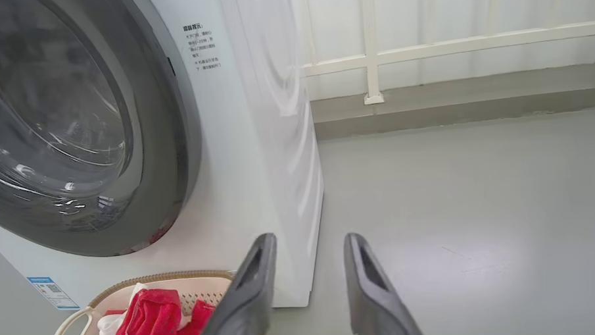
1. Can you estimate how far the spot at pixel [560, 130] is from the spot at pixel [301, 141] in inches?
31.6 inches
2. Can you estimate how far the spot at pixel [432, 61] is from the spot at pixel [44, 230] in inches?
49.8 inches
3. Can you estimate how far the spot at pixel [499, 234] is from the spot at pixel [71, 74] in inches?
30.8 inches
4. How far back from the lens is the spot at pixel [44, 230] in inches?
19.4 inches
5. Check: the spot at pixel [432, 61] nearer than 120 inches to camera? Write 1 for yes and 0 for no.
1
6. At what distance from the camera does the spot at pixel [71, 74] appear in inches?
16.8 inches
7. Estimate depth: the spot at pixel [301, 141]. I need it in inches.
25.4 inches
